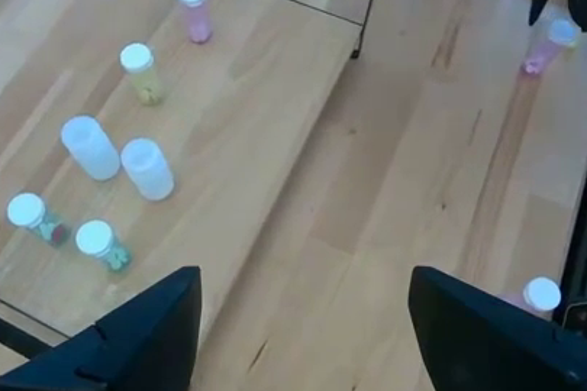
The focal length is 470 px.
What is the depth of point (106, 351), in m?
0.066
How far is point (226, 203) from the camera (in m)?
0.427
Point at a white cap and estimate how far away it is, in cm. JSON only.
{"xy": [26, 212], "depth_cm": 35.8}
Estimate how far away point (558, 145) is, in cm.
50.0
